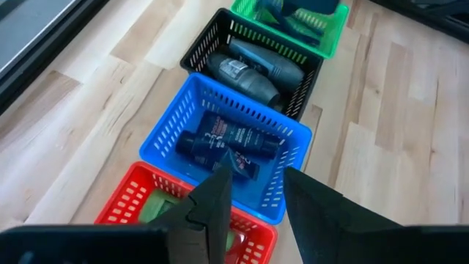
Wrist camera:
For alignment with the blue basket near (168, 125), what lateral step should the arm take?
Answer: 84 millimeters to the left, roughly.
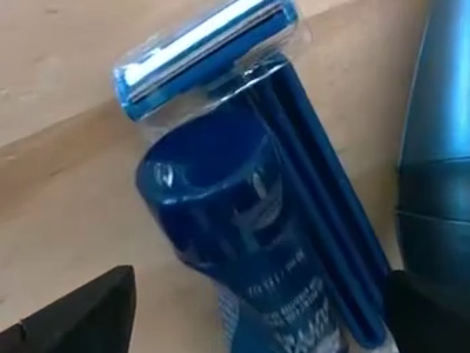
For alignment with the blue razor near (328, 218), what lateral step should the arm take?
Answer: 18 millimeters to the right, roughly.
